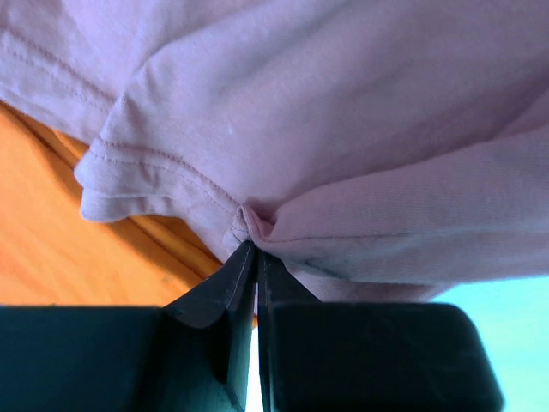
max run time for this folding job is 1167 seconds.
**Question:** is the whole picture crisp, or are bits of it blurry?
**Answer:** bits are blurry, especially toward the edges

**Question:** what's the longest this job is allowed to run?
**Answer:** 1167 seconds

**Question:** What's the camera depth reading for the point located at (343, 129)?
**Answer:** approximately 110 mm

**Question:** The spot at pixel (63, 259) from the bright orange cloth t-shirt located at (51, 249), distance?
**Answer:** approximately 10 mm

**Question:** Is the bright orange cloth t-shirt located at (51, 249) less than 330 mm out from the lens?
**Answer:** yes

**Question:** Please tell me the depth of the spot at pixel (443, 106) as seen from the camera.
**Answer:** approximately 96 mm

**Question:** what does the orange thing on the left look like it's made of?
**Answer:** soft fabric

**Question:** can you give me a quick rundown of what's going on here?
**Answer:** a dark two-fingered gripper is at the bottom of the view, right at the edge of a pale purplish-pink garment with stitched hems. there's bright orange cloth showing on the left, and a bright white and light blue area peeks out at the lower right.

